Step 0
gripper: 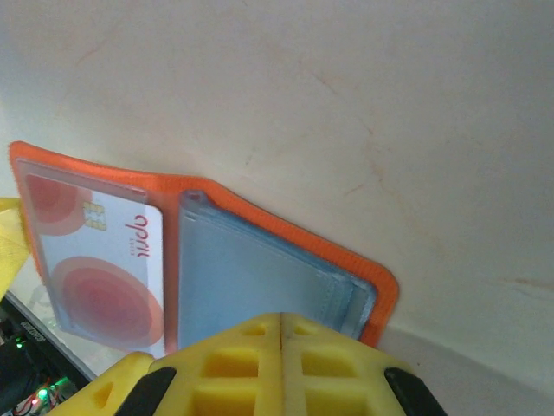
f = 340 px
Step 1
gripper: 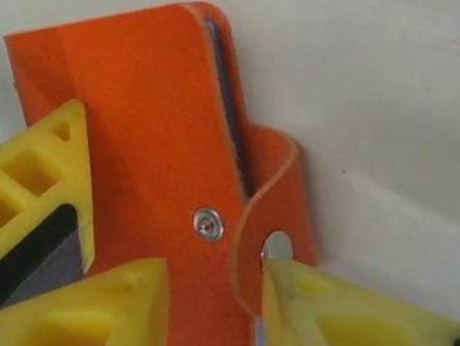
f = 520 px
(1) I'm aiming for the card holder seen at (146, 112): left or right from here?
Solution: left
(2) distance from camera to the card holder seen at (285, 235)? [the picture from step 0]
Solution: 105 millimeters
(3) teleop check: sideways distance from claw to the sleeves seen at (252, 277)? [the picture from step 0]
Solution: 9 millimeters to the left
